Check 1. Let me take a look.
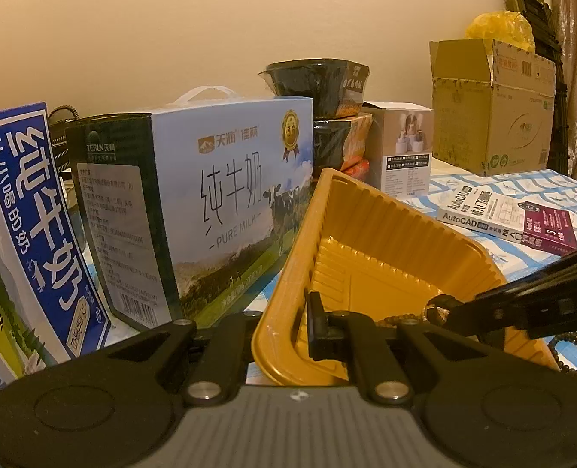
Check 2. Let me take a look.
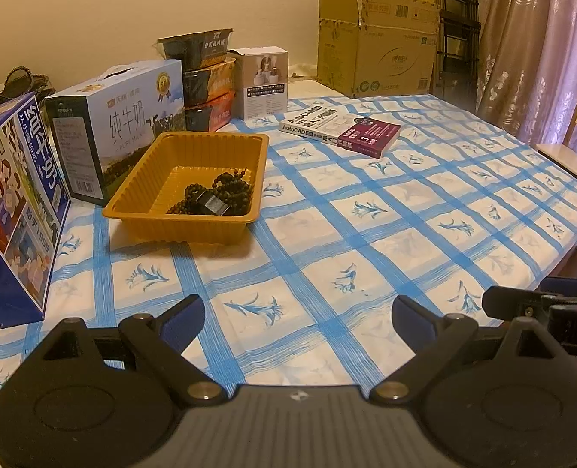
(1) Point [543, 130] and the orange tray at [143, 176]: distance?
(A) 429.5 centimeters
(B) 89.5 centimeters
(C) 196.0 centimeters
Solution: (C) 196.0 centimeters
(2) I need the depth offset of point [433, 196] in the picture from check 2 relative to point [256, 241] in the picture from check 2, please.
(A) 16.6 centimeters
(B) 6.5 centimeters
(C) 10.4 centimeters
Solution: (C) 10.4 centimeters
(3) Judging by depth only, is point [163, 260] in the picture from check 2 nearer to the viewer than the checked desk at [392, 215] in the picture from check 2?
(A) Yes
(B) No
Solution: (A) Yes
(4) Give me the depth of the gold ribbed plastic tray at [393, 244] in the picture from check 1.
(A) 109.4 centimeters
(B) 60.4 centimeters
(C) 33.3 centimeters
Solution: (C) 33.3 centimeters
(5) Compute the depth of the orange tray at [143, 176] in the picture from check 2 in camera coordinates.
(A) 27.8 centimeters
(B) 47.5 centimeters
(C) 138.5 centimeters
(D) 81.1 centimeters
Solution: (B) 47.5 centimeters
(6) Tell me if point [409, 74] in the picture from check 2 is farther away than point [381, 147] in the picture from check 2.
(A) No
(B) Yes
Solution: (B) Yes
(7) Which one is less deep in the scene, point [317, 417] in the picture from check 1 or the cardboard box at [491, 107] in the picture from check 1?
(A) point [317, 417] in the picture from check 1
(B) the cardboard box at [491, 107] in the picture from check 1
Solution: (A) point [317, 417] in the picture from check 1
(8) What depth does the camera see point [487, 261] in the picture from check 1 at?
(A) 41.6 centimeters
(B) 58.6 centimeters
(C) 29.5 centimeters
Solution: (C) 29.5 centimeters
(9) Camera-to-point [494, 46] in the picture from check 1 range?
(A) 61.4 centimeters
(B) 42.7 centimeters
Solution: (A) 61.4 centimeters
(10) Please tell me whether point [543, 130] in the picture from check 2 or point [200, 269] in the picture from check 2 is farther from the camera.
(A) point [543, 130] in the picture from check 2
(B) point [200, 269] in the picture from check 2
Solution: (A) point [543, 130] in the picture from check 2
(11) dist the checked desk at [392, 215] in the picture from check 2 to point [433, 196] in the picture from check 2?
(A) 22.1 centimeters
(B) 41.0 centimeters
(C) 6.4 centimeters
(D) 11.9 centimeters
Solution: (D) 11.9 centimeters
